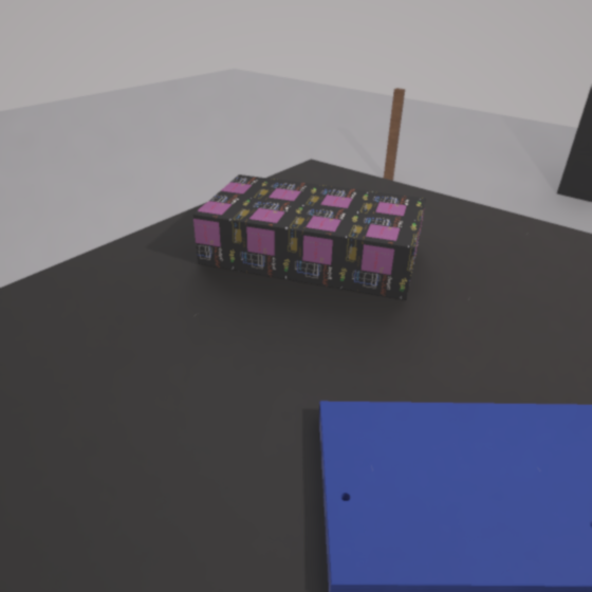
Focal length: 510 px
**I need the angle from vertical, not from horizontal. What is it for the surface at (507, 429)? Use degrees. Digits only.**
90

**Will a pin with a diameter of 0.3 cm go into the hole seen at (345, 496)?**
yes

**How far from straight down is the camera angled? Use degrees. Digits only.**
57

